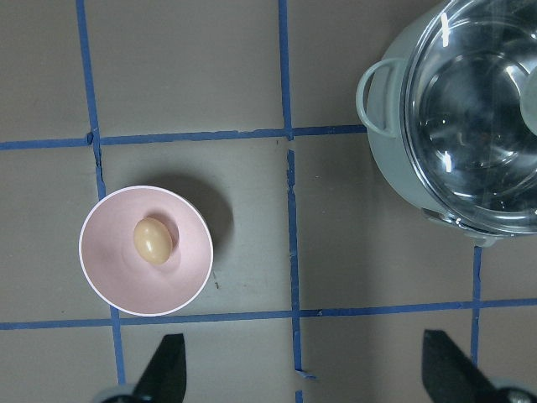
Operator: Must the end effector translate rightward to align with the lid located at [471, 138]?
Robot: yes
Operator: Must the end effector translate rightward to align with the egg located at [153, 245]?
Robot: no
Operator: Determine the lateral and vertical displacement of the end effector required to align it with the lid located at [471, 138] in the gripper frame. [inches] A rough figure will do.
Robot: right: 9 inches / up: 4 inches
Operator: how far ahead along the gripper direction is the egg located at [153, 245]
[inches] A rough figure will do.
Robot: ~12 inches
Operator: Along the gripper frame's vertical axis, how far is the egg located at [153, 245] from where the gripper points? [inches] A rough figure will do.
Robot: down: 1 inch
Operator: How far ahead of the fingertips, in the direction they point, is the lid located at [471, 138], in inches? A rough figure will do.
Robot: ~12 inches
